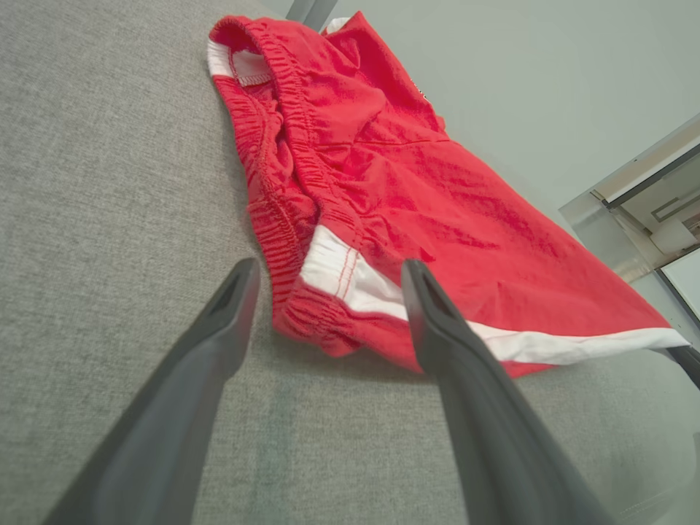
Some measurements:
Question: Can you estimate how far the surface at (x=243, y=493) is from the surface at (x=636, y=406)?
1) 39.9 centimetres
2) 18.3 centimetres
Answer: 1

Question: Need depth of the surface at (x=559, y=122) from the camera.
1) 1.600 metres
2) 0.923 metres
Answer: 2

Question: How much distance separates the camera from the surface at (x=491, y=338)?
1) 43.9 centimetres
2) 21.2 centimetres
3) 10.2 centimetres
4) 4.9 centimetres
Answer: 2

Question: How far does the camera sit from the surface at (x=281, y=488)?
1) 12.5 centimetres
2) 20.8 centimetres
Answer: 1

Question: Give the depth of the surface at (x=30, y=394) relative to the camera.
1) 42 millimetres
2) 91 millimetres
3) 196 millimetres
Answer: 2

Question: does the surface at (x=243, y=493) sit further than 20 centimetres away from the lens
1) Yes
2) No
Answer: 2

